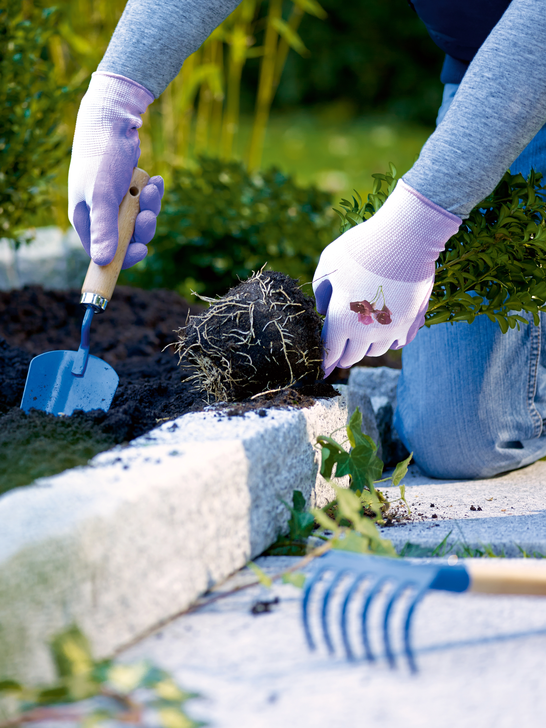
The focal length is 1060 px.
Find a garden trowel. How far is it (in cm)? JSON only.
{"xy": [80, 365], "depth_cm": 102.7}
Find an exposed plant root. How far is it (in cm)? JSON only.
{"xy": [254, 339], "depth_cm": 95.7}
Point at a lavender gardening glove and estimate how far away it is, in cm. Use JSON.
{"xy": [109, 169], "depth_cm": 100.3}
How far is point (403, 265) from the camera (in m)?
0.95
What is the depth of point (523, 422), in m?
1.17
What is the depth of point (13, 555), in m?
0.73
